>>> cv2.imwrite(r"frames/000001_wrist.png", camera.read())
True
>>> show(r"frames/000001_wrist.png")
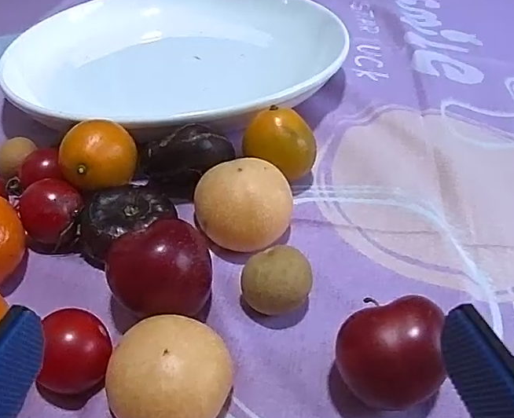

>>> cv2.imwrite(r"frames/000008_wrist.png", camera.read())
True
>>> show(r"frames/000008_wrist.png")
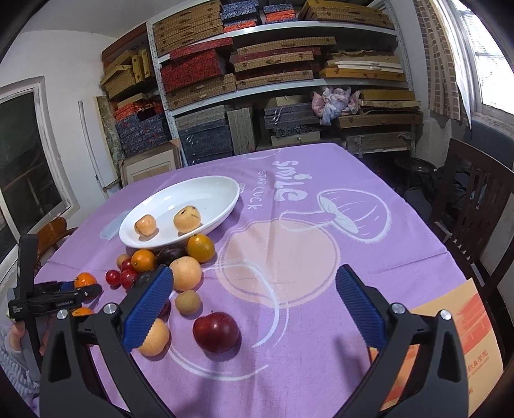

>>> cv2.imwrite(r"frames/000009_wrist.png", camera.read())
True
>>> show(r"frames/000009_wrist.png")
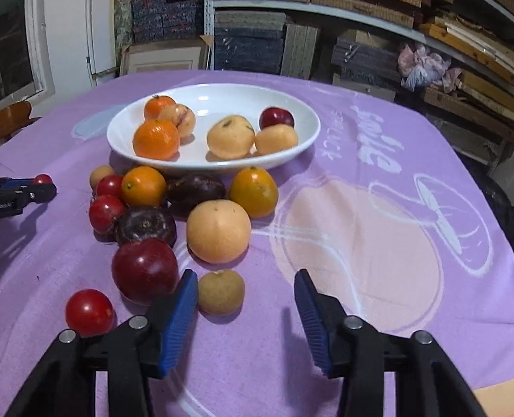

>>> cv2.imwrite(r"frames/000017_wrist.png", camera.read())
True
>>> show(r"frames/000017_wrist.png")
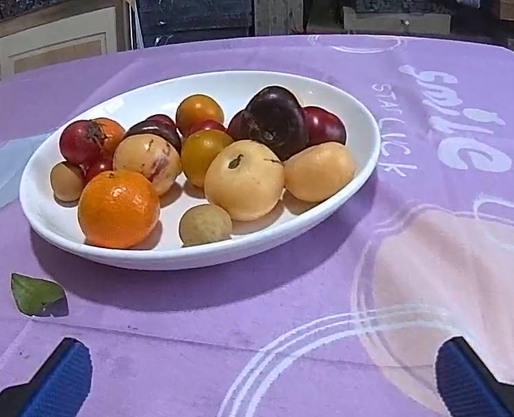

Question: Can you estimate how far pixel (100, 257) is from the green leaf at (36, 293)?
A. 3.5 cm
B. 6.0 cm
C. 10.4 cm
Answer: B. 6.0 cm

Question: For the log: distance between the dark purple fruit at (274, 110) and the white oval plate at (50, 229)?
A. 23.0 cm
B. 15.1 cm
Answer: B. 15.1 cm

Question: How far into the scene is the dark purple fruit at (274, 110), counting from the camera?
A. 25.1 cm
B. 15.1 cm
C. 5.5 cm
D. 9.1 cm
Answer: A. 25.1 cm

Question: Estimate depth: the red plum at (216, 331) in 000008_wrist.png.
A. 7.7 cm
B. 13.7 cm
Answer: B. 13.7 cm

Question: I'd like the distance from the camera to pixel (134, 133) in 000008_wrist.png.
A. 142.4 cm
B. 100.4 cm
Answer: A. 142.4 cm

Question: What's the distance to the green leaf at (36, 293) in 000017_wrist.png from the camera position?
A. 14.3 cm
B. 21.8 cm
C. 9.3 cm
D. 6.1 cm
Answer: B. 21.8 cm

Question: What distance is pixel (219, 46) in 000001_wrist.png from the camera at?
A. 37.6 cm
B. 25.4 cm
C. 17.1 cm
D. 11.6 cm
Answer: A. 37.6 cm

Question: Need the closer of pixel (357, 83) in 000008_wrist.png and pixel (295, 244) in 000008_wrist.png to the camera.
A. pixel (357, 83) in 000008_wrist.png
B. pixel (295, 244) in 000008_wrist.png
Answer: B. pixel (295, 244) in 000008_wrist.png

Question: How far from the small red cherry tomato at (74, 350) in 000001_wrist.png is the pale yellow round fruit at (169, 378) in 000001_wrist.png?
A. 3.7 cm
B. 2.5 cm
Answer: A. 3.7 cm

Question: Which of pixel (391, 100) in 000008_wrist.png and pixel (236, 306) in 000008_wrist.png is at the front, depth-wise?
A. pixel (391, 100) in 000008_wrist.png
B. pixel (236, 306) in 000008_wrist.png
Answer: B. pixel (236, 306) in 000008_wrist.png

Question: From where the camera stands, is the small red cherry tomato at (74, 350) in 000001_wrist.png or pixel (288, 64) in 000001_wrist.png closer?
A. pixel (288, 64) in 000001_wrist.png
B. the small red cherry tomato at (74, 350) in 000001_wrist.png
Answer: B. the small red cherry tomato at (74, 350) in 000001_wrist.png

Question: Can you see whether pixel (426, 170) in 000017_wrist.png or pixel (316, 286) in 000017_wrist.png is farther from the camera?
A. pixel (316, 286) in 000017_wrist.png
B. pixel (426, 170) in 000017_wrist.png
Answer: B. pixel (426, 170) in 000017_wrist.png

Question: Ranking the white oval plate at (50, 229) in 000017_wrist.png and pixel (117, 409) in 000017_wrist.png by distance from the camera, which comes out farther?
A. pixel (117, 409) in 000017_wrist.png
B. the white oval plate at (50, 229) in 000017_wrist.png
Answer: B. the white oval plate at (50, 229) in 000017_wrist.png

